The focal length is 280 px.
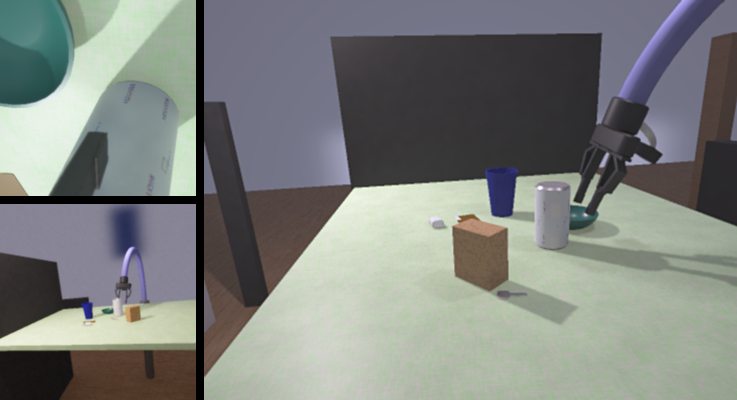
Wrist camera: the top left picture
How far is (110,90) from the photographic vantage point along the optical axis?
0.205 m

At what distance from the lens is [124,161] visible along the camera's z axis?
0.149m

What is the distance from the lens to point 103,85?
220 millimetres

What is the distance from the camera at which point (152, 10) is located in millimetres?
168

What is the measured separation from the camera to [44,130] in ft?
0.904

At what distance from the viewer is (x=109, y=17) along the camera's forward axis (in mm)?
182

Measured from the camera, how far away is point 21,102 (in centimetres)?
21.3
